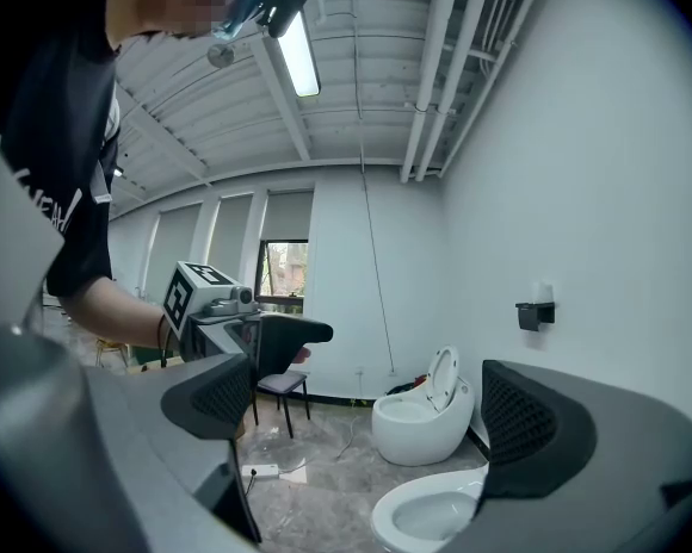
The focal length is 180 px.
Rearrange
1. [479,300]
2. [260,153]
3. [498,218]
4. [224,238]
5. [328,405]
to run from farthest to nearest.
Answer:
[224,238]
[260,153]
[328,405]
[479,300]
[498,218]

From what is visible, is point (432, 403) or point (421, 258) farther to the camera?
point (421, 258)

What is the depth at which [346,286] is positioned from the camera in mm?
1912

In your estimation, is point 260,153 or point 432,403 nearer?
point 432,403

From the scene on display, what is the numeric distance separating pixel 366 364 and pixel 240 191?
2.921 meters

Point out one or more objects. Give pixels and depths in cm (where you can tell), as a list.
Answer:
- round toilet (419, 426): 84.1 cm
- bowl (434, 513)

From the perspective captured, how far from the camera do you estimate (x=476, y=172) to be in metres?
1.188

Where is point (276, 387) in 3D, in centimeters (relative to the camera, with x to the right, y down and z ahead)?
(-53.8, 84.9, 122.2)

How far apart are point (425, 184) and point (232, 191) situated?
278.6 centimetres

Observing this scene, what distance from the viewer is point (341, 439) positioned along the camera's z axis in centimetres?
117.1

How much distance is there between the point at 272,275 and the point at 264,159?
5.273 ft

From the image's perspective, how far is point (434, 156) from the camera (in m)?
1.798

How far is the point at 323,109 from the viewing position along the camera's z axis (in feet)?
4.772

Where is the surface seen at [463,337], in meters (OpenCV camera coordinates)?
(1.053, 0.563, 1.406)

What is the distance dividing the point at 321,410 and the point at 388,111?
310.6 centimetres

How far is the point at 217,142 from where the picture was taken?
1779 millimetres

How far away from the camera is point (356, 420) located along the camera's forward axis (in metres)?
1.442

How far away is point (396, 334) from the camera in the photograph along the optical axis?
69.82 inches
